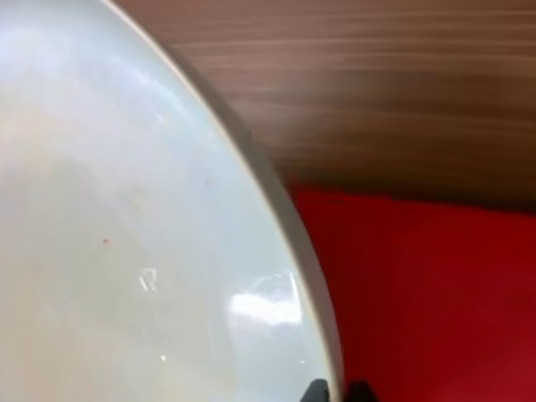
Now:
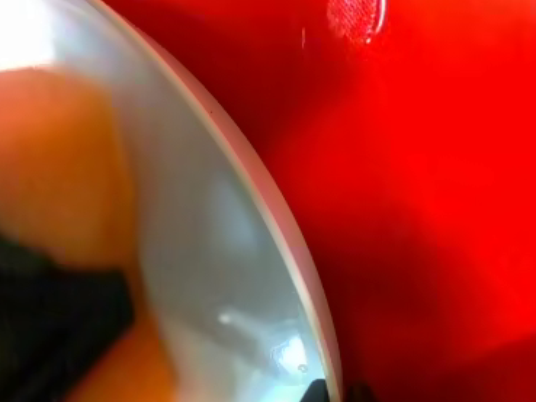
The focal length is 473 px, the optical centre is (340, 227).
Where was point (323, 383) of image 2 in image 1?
on the gripper
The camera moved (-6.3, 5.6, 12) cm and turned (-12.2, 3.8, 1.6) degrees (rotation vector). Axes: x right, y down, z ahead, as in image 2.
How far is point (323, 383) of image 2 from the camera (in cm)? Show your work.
Same point in image 1: it moves with the camera, so can't triangulate
Depth by eye ≈ 8.7 cm
